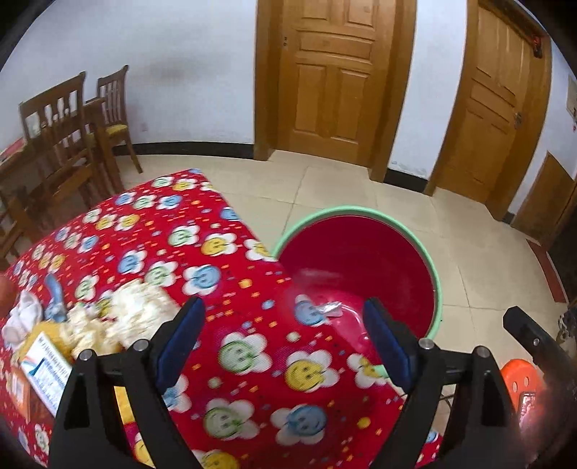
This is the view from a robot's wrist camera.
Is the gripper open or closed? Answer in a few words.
It is open.
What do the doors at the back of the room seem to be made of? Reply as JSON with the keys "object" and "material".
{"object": "doors", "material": "wood"}
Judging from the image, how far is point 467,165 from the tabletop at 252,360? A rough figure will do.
~2062 mm
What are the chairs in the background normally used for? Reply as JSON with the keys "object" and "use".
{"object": "chair", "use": "sitting on"}
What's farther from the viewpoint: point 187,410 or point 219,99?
point 219,99
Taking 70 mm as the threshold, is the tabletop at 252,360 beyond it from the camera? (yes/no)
yes
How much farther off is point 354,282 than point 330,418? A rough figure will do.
~316 mm
